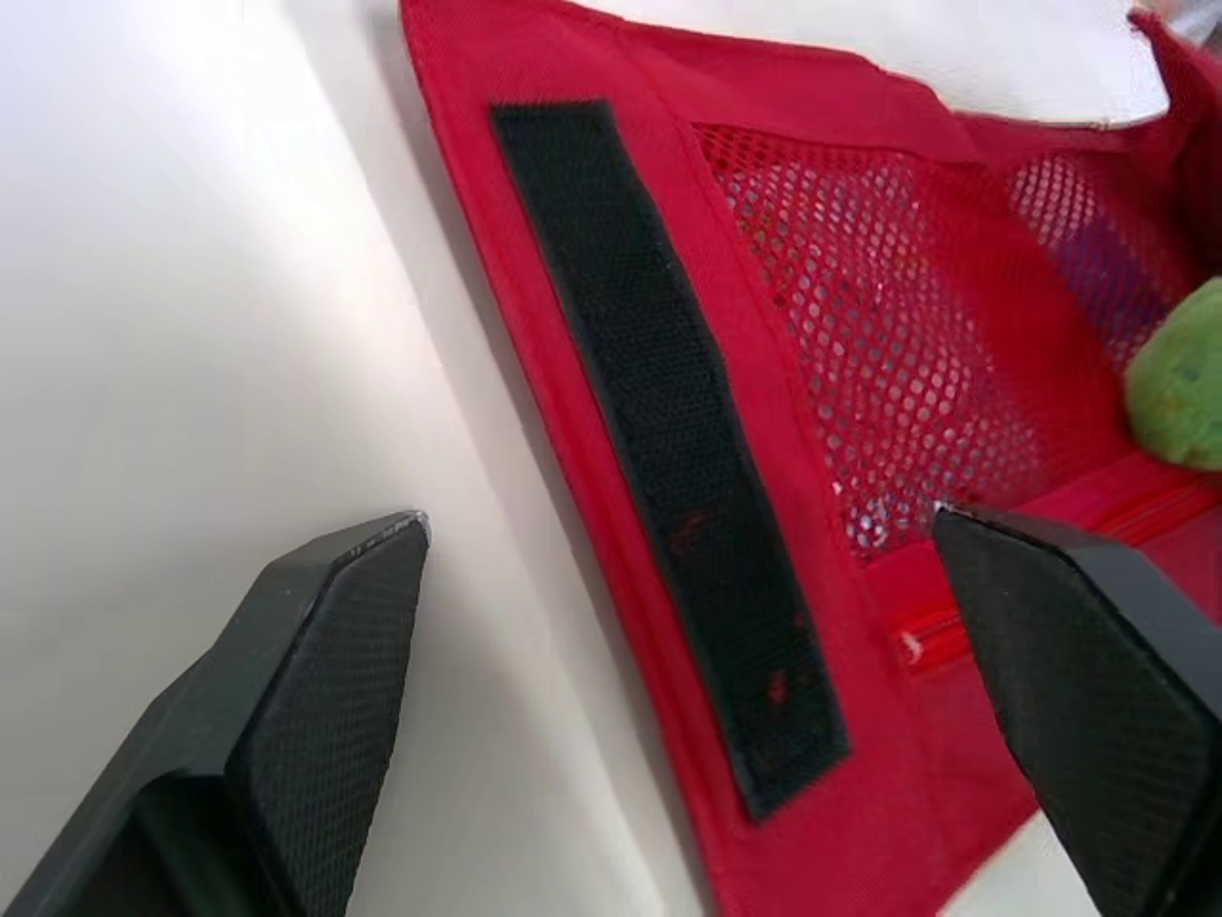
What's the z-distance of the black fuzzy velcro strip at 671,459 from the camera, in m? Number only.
0.110
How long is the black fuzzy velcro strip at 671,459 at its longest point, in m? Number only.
0.109
